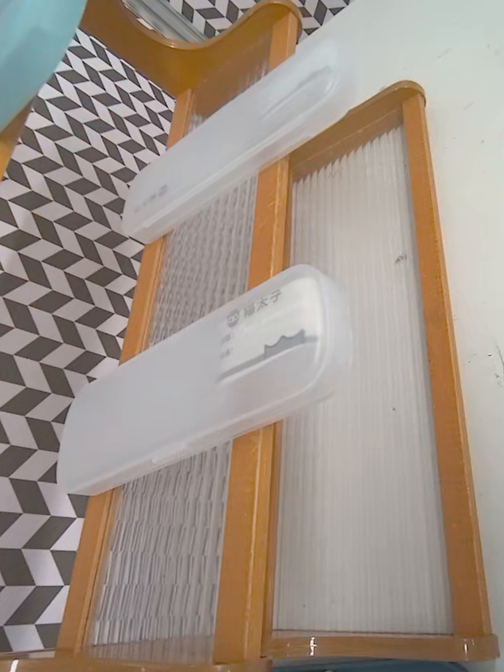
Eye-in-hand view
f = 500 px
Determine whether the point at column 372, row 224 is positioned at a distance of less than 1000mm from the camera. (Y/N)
Y

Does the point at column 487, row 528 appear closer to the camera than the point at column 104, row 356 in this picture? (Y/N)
Y

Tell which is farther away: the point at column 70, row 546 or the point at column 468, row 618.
The point at column 70, row 546

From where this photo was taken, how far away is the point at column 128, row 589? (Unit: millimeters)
289mm

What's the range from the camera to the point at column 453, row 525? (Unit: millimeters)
305mm

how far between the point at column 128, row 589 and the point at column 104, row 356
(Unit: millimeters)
270mm

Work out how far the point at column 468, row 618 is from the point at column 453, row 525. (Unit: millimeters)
53mm

